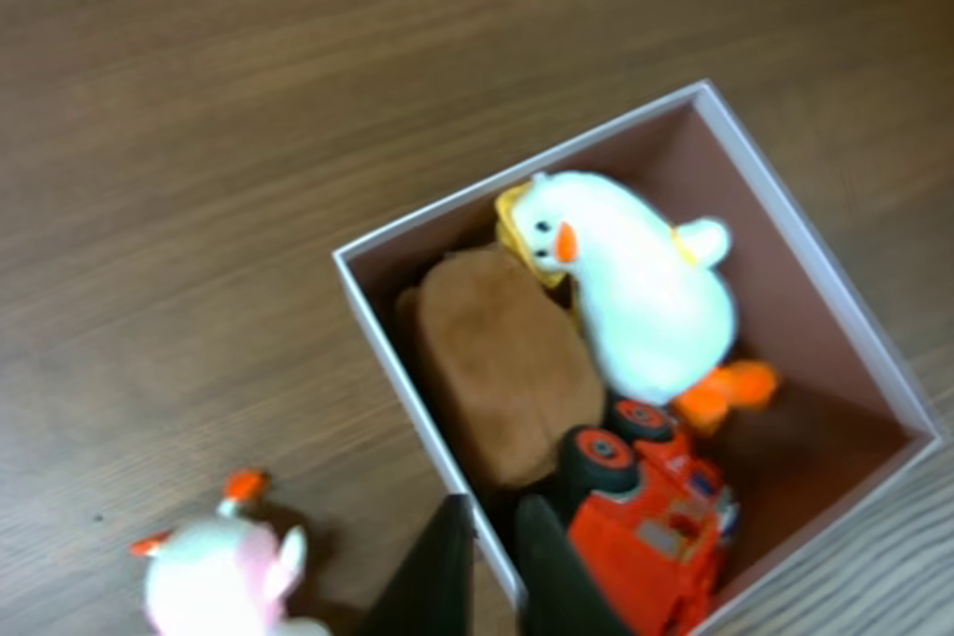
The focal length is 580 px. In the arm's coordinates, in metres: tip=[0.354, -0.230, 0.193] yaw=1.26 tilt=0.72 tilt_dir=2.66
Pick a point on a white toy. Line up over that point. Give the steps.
White toy: pixel (221, 580)
Where the gripper would land: (437, 484)
Offset right in the picture: about -0.088 m
Offset up in the picture: about -0.038 m
Picture right, in the arm's axes = (cos(yaw), sin(yaw)) = (cos(1.26), sin(1.26)) = (0.306, 0.952)
Picture up, in the arm's axes = (-sin(yaw), cos(yaw)) = (-0.952, 0.306)
Move = offset right * picture right + offset up * picture up = -0.088 * (0.306, 0.952) + (-0.038) * (-0.952, 0.306) = (0.009, -0.095) m
Goal = tip + move = (0.354, -0.230) + (0.009, -0.095) = (0.363, -0.325) m
Distance to move = sqrt(0.009^2 + (-0.095)^2) = 0.095 m
Already lined up (within 0.02 m)? 0.095 >= 0.02, so no
